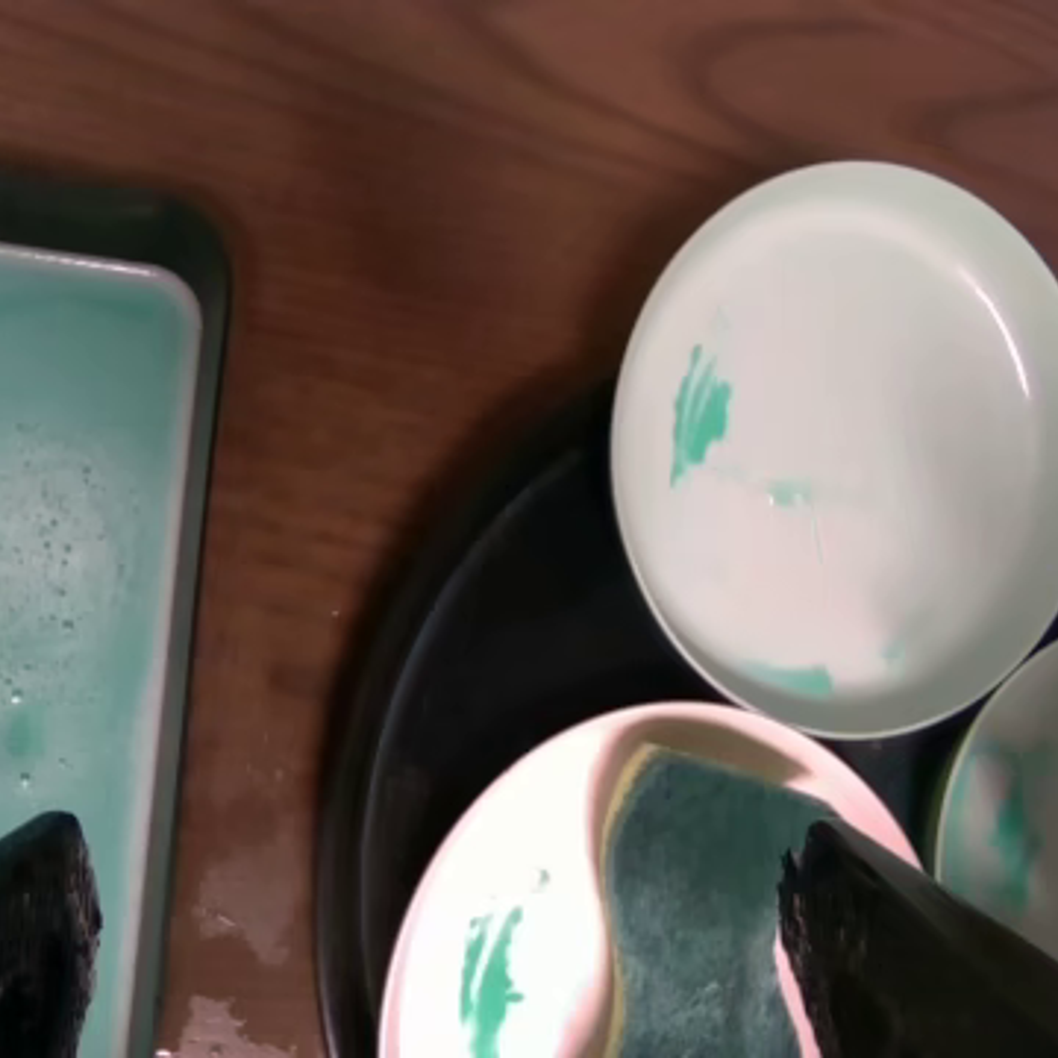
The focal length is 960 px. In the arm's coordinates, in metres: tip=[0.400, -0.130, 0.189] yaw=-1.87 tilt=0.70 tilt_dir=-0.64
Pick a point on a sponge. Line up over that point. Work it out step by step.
Sponge: pixel (706, 827)
Where the gripper would land: (257, 769)
Offset right in the picture ~ 0.123 m
Offset up in the picture ~ -0.014 m
Picture right, in the arm's axes = (cos(yaw), sin(yaw)) = (cos(-1.87), sin(-1.87)) = (-0.295, -0.956)
Picture up, in the arm's axes = (-sin(yaw), cos(yaw)) = (0.956, -0.295)
Move = offset right * picture right + offset up * picture up = 0.123 * (-0.295, -0.956) + (-0.014) * (0.956, -0.295) = (-0.050, -0.113) m
Target = tip + move = (0.400, -0.130) + (-0.050, -0.113) = (0.350, -0.243) m
Distance to move = sqrt((-0.050)**2 + (-0.113)**2) = 0.124 m
Lined up before moving (within 0.02 m)? 0.124 >= 0.02, so no
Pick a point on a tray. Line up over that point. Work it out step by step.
Tray: pixel (515, 648)
Where the gripper would land: (257, 769)
Offset right in the picture ~ 0.078 m
Offset up in the picture ~ 0.038 m
Picture right, in the arm's axes = (cos(yaw), sin(yaw)) = (cos(-1.87), sin(-1.87)) = (-0.295, -0.956)
Picture up, in the arm's axes = (-sin(yaw), cos(yaw)) = (0.956, -0.295)
Move = offset right * picture right + offset up * picture up = 0.078 * (-0.295, -0.956) + 0.038 * (0.956, -0.295) = (0.013, -0.086) m
Target = tip + move = (0.400, -0.130) + (0.013, -0.086) = (0.413, -0.216) m
Distance to move = sqrt(0.013**2 + (-0.086)**2) = 0.087 m
Lined up before moving (within 0.02 m)? 0.087 >= 0.02, so no
